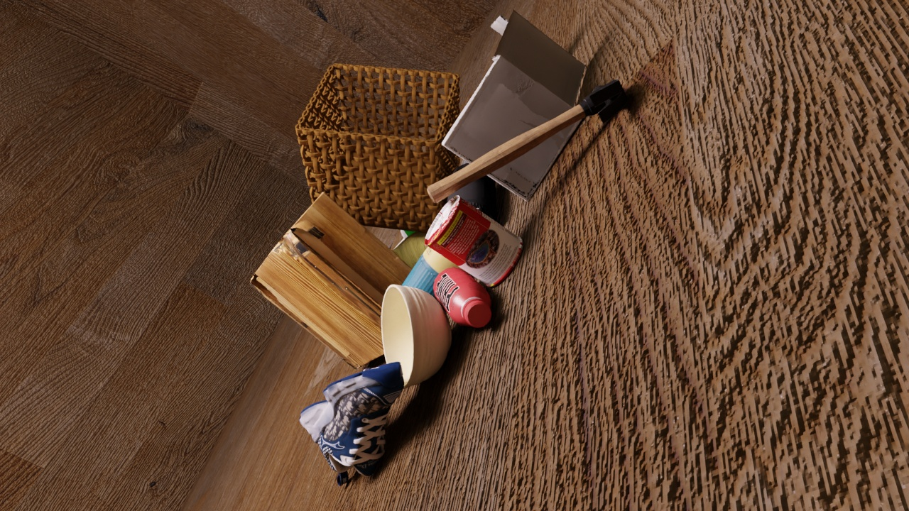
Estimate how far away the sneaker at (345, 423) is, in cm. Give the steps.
Edges: (302, 425), (400, 364)
Actual size across the line of sight ~ 16.7 cm
Apparent size = sqrt((400 - 302)**2 + (425 - 364)**2) = 115 px
Focal length ~ 650 px
Distance from the camera = focal length * actual size / apparent size = 650 * 16.7 / 115 = 94.4 cm
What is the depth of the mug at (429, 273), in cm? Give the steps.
Edges: (430, 247), (404, 286)
Actual size across the line of sight ~ 7.8 cm
Apparent size = sqrt((430 - 404)**2 + (286 - 247)**2) = 47 px
Distance from the camera = focal length * actual size / apparent size = 650 * 7.8 / 47 = 107.9 cm
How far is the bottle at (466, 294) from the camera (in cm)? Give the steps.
Edges: (444, 270), (484, 326)
Actual size across the line of sight ~ 9.9 cm
Apparent size = sqrt((484 - 444)**2 + (326 - 270)**2) = 69 px
Distance from the camera = focal length * actual size / apparent size = 650 * 9.9 / 69 = 93.3 cm
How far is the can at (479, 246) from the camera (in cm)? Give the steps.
Edges: (436, 216), (513, 268)
Actual size across the line of sight ~ 13.5 cm
Apparent size = sqrt((513 - 436)**2 + (268 - 216)**2) = 93 px
Distance from the camera = focal length * actual size / apparent size = 650 * 13.5 / 93 = 94.4 cm
